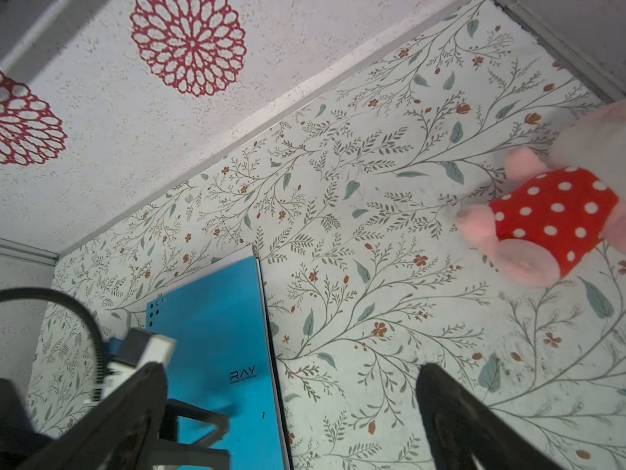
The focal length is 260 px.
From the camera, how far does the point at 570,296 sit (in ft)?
0.866

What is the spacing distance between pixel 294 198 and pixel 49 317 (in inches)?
27.93

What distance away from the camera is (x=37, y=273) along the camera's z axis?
0.701 metres

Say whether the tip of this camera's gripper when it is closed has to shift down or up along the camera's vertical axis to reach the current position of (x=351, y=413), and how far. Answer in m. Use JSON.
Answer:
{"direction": "down", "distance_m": 0.136}

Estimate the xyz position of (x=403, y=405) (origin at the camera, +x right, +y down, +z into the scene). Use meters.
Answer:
(0.092, 0.164, 0.283)

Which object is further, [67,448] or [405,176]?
[405,176]

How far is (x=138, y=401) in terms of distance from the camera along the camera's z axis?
2.99 inches

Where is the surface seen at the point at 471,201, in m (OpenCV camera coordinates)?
(0.185, -0.037, 0.324)

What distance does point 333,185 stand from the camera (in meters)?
0.406

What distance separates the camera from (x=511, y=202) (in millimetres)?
255

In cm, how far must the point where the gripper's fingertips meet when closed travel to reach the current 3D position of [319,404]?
25.8

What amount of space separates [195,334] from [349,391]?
25.0 centimetres

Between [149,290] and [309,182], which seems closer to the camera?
[309,182]

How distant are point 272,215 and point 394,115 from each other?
23.6 cm

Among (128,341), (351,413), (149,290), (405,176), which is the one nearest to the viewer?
(128,341)

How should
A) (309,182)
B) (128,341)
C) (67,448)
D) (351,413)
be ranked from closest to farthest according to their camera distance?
(67,448)
(128,341)
(351,413)
(309,182)

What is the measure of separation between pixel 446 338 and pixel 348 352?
106mm

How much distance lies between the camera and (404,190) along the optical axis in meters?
0.359

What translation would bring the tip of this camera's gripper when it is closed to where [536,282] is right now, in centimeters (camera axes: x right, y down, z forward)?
(18.2, -1.4, 12.5)

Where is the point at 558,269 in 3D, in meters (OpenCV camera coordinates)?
(0.192, 0.025, 0.224)

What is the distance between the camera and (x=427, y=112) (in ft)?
1.258

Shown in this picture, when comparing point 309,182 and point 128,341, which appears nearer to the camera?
point 128,341

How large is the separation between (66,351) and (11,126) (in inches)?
17.37

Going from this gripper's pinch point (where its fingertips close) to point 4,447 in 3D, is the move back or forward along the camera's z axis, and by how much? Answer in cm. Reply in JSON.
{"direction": "forward", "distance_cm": 7.5}

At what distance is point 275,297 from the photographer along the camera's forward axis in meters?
0.381

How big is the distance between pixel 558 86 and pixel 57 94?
0.725 metres

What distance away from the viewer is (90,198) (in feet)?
1.973
